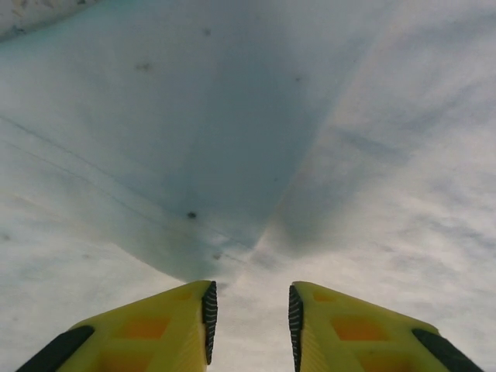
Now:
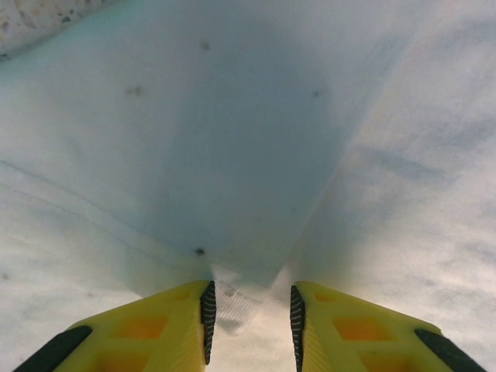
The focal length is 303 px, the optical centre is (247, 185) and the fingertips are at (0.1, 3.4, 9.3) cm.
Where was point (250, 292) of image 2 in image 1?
[236, 253]
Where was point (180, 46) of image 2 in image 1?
[185, 31]
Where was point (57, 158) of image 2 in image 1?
[67, 124]
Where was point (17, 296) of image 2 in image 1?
[16, 257]
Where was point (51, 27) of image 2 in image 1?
[67, 8]
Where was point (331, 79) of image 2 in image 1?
[310, 67]
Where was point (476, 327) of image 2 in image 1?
[425, 288]
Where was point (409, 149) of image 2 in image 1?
[373, 131]
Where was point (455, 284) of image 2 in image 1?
[409, 250]
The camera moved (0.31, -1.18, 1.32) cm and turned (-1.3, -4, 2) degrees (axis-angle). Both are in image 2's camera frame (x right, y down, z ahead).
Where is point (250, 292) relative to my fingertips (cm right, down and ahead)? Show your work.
Same point in image 1: (236, 253)
Lens distortion: small
Without the rotation = (236, 253) rotated by (1.3, 4, -2) degrees = (259, 246)
Disparity in y = 246 - 292 = -46 px
Pixels from centre = 246 - 185 = 61 px
Depth = (focal length * move down - pixels from centre * move ahead) / disparity = (303 * (-1.18) - 61 * 1.32) / (-46) = (-357.54 - 80.52) / (-46) = -438.06 / (-46) = 9.5 cm
Right of the camera = (x - centre x) * depth / focal length = (250 - 247) * 9.5 / 303 = 0.1 cm
Down from the camera = (y - centre y) * depth / focal length = (292 - 185) * 9.5 / 303 = 3.4 cm
From the fingertips = (right, down, depth) - fingertips = (0.1, 3.4, 9.5) - (0.1, 3.4, 9.3) = (0.0, 0.0, 0.2) cm
Is that point where the fingertips would close? yes
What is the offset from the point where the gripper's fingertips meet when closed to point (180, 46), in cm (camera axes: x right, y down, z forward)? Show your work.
Same point in image 1: (185, 31)
Lens distortion: small
Without the rotation = (185, 31) rotated by (1.3, 4, -2) degrees = (201, 26)
Disparity in x = 201 - 180 = 21 px
Pixels from centre = 201 - 247 = -46 px
Depth = (focal length * move right - pixels from centre * move ahead) / disparity = (303 * 0.31 - (-46) * 1.32) / 21 = (93.93 - (-60.72)) / 21 = 154.65 / 21 = 7.4 cm
Right of the camera = (x - centre x) * depth / focal length = (180 - 247) * 7.4 / 303 = -1.6 cm
Down from the camera = (y - centre y) * depth / focal length = (46 - 185) * 7.4 / 303 = -3.4 cm
From the fingertips = (right, down, depth) - fingertips = (-1.6, -3.4, 7.4) - (0.1, 3.4, 9.3) = (-1.7, -6.8, -1.9) cm
Is that point where the fingertips would close? no
